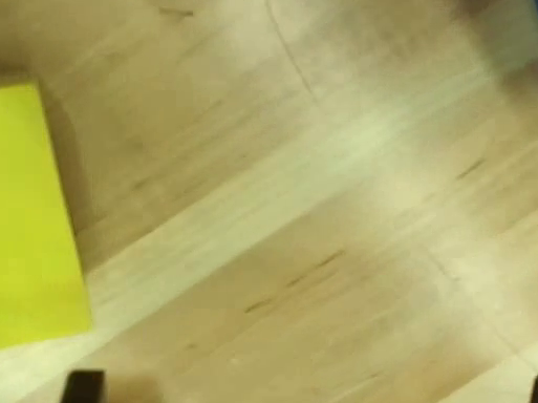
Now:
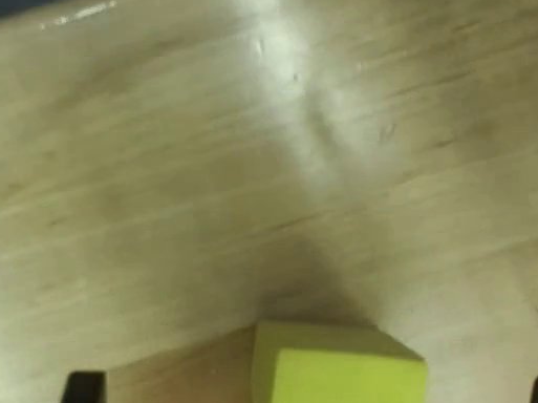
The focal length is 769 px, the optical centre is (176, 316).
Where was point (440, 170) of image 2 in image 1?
out of view
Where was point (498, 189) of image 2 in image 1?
out of view
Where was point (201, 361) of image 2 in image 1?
out of view
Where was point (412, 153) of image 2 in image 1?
out of view
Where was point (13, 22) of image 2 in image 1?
out of view
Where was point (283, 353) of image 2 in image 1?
out of view
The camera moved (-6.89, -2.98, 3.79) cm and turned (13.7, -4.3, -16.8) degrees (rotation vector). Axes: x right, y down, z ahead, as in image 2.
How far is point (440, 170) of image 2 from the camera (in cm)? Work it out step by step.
Match in image 1: out of view, so can't triangulate
Depth ≈ 21.1 cm
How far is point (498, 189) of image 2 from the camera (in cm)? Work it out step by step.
Match in image 1: out of view, so can't triangulate
Depth ≈ 21.2 cm
